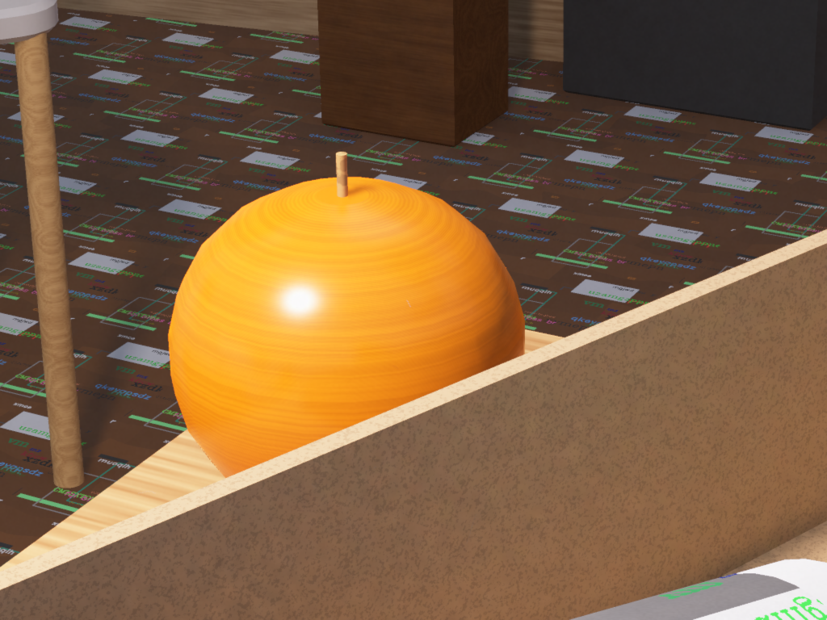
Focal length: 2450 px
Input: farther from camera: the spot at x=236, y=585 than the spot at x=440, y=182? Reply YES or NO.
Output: NO.
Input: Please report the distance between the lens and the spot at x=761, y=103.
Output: About 308 centimetres.
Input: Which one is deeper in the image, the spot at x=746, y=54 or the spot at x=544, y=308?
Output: The spot at x=746, y=54.
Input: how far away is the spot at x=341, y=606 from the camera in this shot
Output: About 47 centimetres.
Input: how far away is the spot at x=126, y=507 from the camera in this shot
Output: About 59 centimetres.
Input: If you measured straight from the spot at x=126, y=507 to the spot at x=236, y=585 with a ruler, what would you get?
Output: About 15 centimetres.
